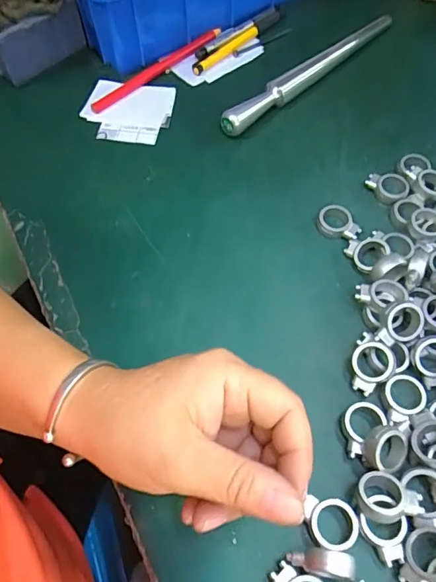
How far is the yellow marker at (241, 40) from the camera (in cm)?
46.1
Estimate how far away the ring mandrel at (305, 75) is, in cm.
43.0
